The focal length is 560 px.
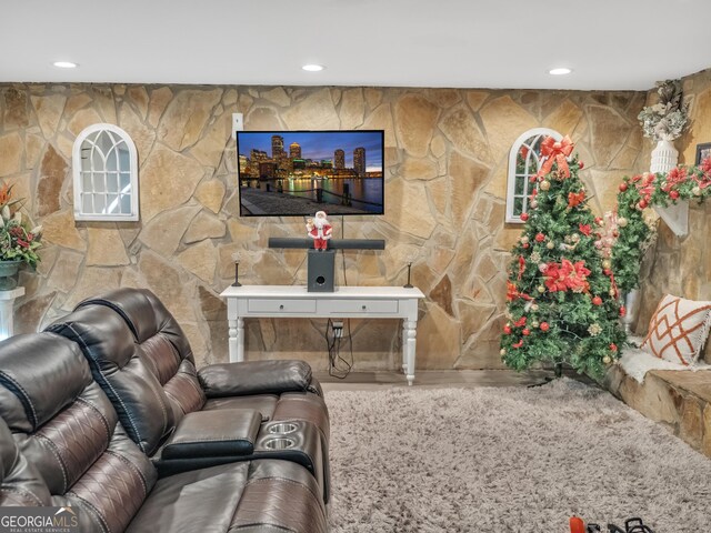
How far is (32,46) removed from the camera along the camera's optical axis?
3.20m

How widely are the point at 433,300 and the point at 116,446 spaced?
3106mm

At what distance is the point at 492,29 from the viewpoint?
283 centimetres

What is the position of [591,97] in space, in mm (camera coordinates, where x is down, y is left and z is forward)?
(-1332, -1856, 4418)

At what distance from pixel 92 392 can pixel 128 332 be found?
38 cm

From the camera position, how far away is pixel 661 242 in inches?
165

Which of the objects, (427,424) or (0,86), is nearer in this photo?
(427,424)

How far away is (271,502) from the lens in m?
1.68

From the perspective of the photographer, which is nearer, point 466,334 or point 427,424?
point 427,424

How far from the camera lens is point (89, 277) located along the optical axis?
4.48 m

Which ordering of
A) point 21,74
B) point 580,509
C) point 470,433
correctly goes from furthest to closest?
point 21,74 > point 470,433 > point 580,509

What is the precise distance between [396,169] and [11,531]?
364 centimetres

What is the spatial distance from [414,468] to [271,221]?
2.33m

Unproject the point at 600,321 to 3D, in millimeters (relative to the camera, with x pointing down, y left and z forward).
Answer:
(383, -1705, 3912)

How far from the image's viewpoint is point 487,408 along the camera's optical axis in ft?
12.2

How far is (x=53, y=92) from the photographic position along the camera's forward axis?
14.1ft

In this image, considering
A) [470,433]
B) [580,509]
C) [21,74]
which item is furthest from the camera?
[21,74]

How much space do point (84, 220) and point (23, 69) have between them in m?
1.16

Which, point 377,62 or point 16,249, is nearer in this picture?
point 377,62

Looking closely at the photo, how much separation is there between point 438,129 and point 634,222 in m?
1.60

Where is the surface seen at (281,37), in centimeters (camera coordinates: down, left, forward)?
(-123, 40, 302)

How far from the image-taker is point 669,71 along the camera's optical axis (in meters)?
3.72

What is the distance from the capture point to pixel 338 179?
4.39 meters
